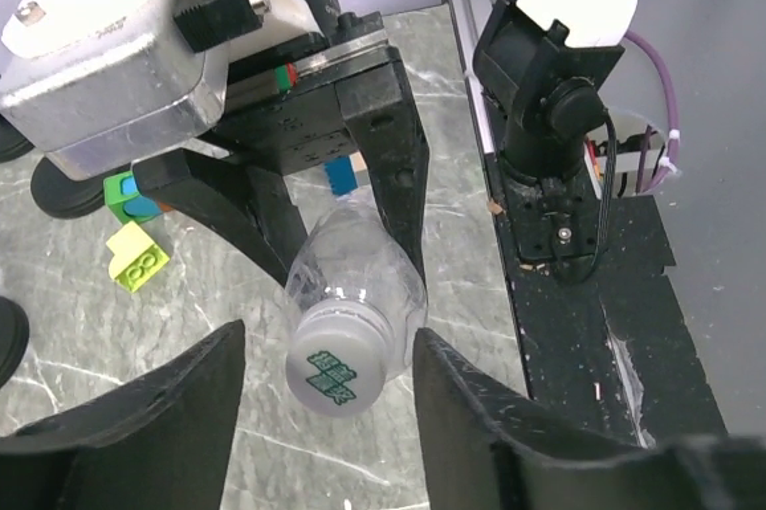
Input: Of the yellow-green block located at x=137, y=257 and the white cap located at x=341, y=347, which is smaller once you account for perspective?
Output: the white cap
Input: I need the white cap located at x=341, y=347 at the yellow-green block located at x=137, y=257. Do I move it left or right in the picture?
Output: left
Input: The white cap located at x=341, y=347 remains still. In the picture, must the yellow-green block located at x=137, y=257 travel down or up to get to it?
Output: down
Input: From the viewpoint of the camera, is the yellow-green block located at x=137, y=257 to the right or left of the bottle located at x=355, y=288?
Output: left
